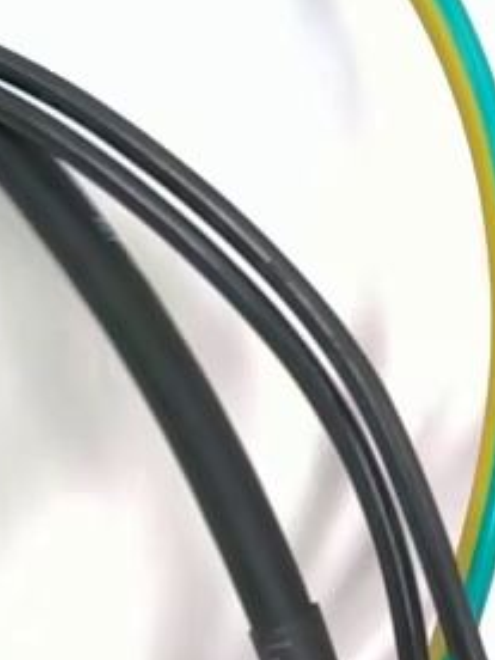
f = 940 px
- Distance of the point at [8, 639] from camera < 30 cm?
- Yes.
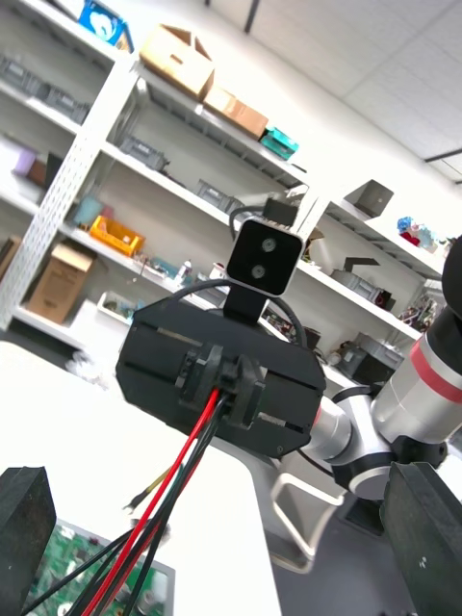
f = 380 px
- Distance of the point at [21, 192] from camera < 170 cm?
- No.
